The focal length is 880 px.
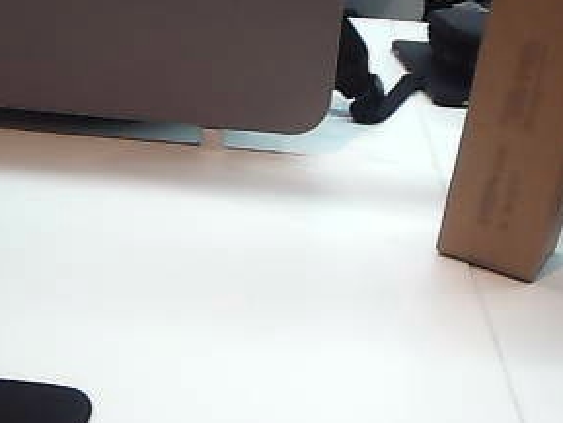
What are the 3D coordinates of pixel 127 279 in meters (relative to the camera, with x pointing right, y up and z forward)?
(-0.093, -0.041, 0.531)

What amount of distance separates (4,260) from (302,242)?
19.6 centimetres

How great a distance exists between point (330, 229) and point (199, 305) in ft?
0.496

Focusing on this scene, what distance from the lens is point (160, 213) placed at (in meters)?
0.630

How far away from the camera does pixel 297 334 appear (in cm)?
48.8

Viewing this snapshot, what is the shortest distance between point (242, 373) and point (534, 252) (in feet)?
0.749

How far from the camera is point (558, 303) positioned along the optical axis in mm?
554

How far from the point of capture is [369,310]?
20.49 inches

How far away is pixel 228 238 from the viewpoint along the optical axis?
600mm

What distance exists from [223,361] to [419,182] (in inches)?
13.21

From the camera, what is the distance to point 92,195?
0.651 m

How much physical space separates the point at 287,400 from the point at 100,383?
92 millimetres

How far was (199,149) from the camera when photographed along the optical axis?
0.773 meters

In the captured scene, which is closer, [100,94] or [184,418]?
[184,418]

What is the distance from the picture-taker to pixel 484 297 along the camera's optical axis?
551mm

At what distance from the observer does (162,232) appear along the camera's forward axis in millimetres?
601

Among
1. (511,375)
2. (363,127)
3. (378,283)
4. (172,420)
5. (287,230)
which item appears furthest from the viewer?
(363,127)

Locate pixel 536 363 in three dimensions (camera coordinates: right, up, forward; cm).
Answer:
(13.8, -8.2, 48.1)

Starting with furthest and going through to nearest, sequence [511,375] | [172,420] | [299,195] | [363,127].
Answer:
[363,127], [299,195], [511,375], [172,420]

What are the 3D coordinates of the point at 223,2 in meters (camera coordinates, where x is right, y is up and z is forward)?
(-0.047, 0.166, 0.715)

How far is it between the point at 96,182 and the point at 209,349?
0.255 metres

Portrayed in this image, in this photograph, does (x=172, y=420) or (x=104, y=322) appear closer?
(x=172, y=420)

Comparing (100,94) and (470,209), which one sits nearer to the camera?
(470,209)
